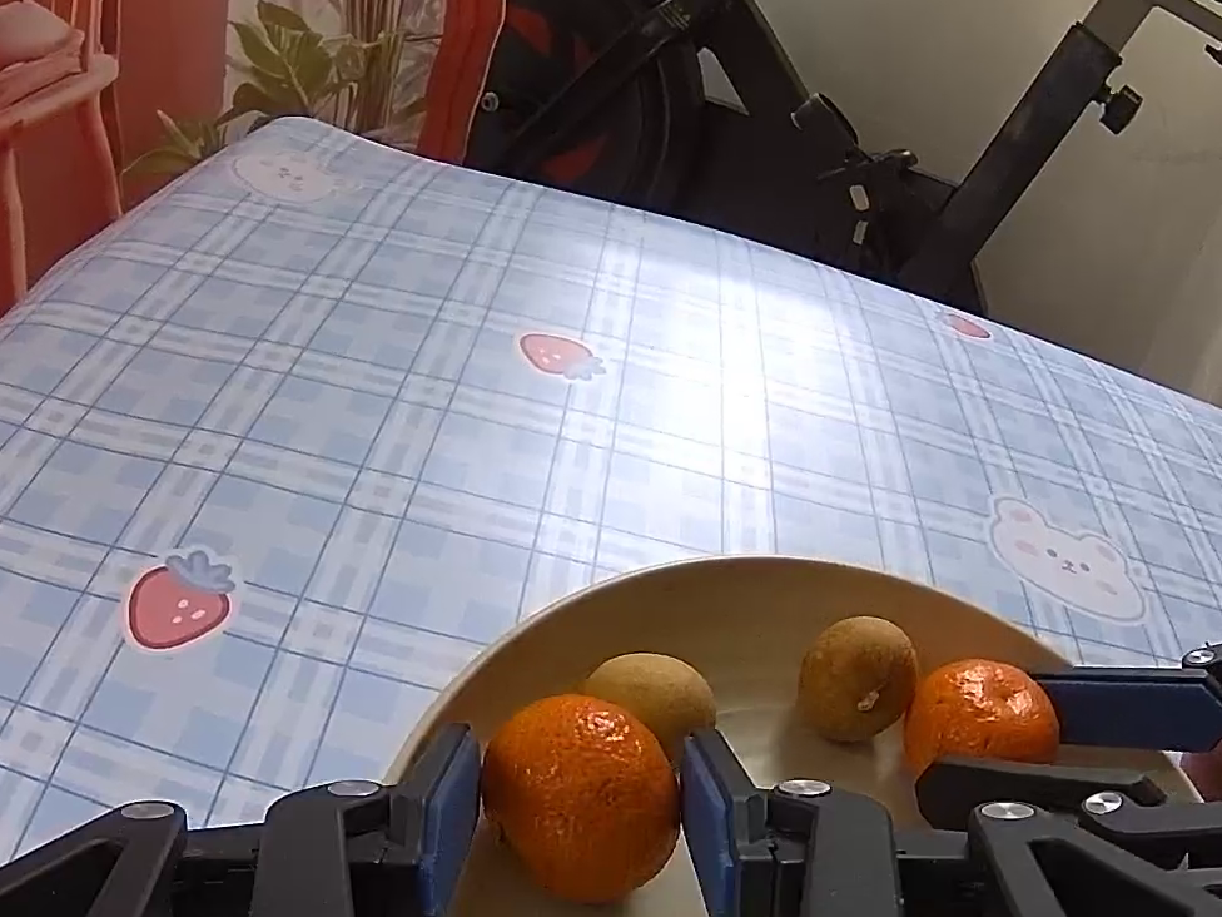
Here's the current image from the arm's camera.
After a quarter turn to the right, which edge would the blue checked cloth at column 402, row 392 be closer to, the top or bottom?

top

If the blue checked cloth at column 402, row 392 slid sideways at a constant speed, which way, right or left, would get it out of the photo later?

right

